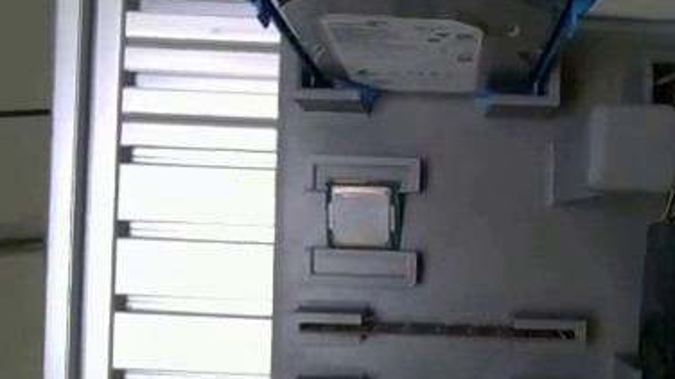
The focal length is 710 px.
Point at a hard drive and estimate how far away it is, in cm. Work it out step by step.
Pixel: (399, 9)
Opposite edges: (251, 0), (577, 20)
Apparent size = sqrt((577 - 251)^2 + (20 - 0)^2) = 327 px
Physical size ≈ 11.0 cm
Depth = focal length * physical size / apparent size = 710 * 11.0 / 327 = 23.9 cm
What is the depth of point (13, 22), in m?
1.161
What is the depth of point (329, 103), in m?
0.341
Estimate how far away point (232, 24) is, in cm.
37.0
